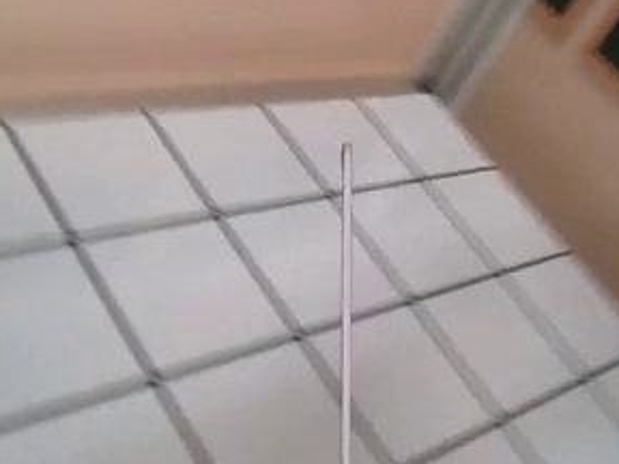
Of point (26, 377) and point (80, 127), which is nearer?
point (26, 377)

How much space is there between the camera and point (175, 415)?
0.430 meters

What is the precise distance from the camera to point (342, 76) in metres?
0.749

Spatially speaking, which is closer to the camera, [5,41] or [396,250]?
[5,41]

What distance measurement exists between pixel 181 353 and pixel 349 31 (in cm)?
36.4

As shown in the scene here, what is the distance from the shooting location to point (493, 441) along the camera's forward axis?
510mm

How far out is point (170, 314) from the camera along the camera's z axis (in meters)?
0.475

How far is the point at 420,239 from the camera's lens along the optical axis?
62.2 centimetres

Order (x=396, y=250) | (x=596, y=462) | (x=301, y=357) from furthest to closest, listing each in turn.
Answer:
(x=396, y=250)
(x=596, y=462)
(x=301, y=357)

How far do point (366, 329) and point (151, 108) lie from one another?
21.6 cm

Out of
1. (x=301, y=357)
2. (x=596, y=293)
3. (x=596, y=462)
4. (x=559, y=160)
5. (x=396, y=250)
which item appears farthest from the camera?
(x=559, y=160)

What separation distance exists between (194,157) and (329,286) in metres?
0.128

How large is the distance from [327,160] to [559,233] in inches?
8.48

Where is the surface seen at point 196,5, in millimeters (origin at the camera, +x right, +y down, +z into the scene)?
(-78, -156, 605)

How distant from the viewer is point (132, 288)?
0.477 meters

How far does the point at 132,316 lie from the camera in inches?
18.24

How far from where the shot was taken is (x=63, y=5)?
1.772 feet

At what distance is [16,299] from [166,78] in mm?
247

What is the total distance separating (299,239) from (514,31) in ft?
1.129

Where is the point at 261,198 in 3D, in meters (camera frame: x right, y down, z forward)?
(-0.032, -0.022, 0.579)

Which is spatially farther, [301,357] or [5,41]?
[5,41]

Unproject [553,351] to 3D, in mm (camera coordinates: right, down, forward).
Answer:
(174, 85, 596)

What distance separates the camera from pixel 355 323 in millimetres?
533
